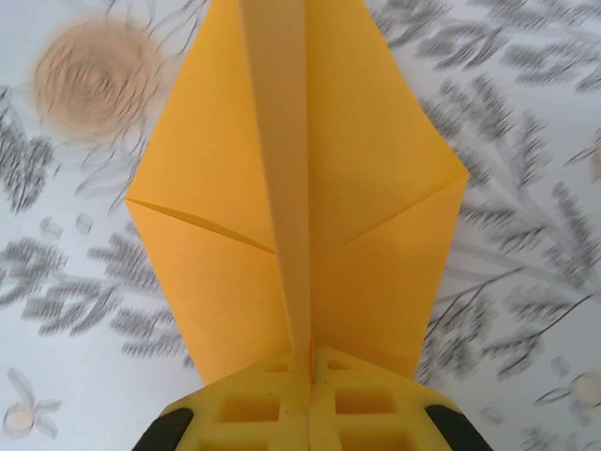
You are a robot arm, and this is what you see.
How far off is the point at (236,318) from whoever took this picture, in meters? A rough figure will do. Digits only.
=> 0.09
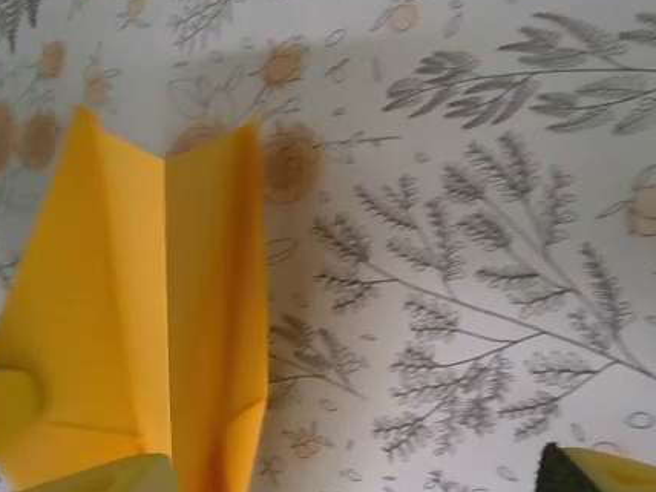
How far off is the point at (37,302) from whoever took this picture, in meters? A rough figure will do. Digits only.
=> 0.18
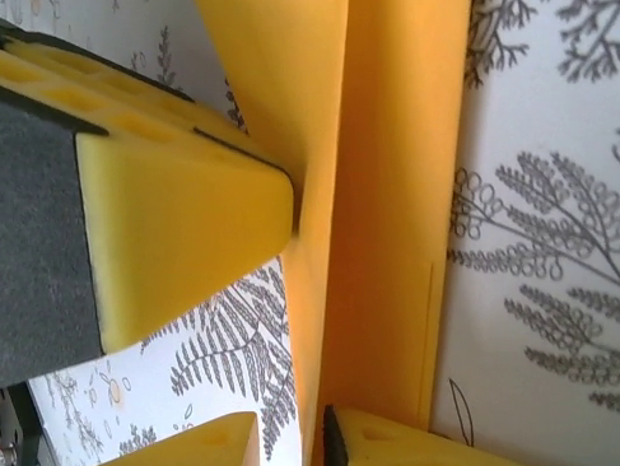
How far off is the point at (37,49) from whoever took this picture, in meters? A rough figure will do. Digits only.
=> 0.10
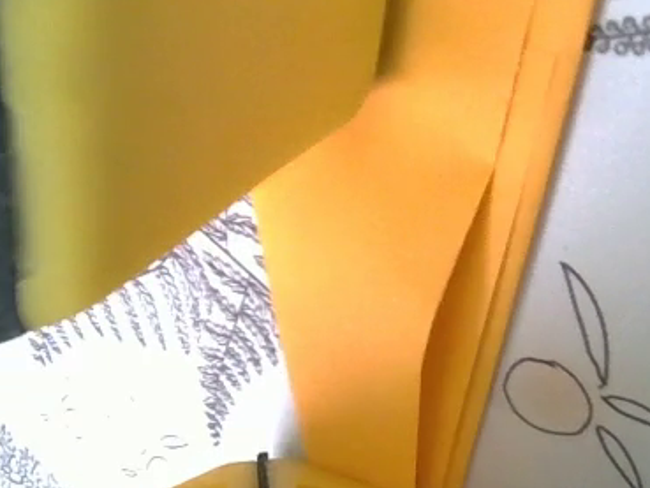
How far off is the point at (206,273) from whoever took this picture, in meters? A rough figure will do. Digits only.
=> 0.09
